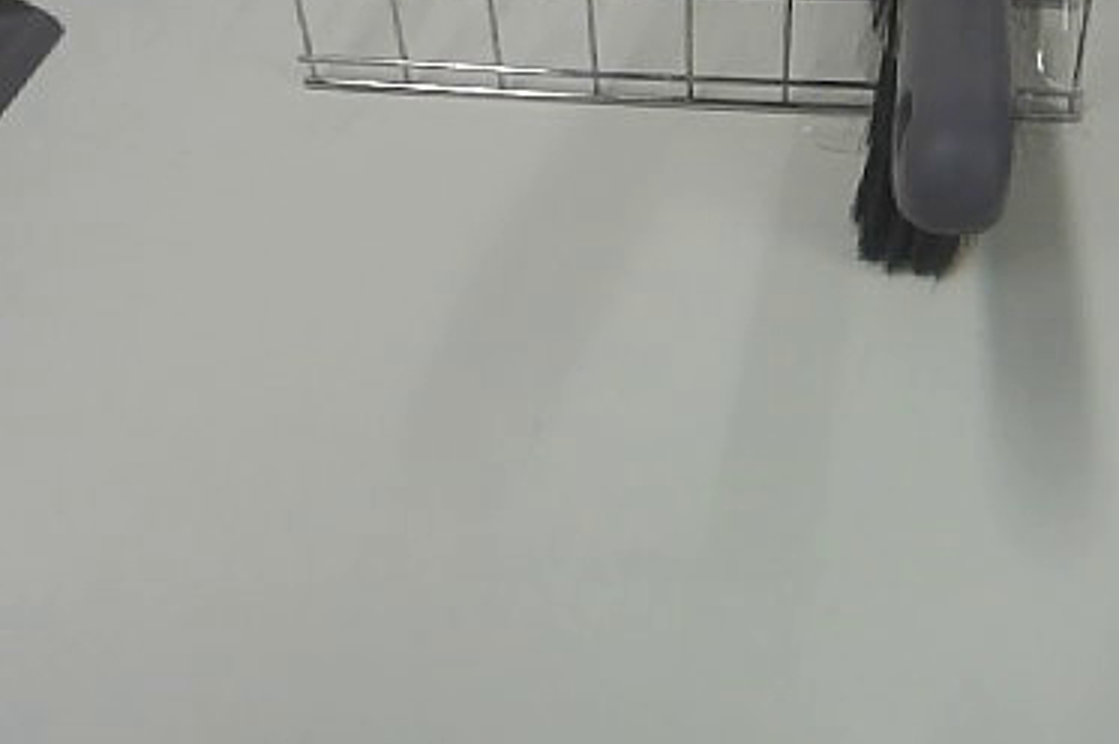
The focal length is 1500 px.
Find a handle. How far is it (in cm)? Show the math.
Pixel: (952, 43)
Endpoints: (898, 60), (1009, 60)
Size in pixels = 1009 - 898 = 111 px
Real size ~ 2.7 cm
Distance from the camera = focal length * real size / size in pixels = 1500 * 2.7 / 111 = 36.5 cm
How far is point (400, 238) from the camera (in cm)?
52.6
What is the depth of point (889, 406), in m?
0.476
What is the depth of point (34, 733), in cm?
39.8
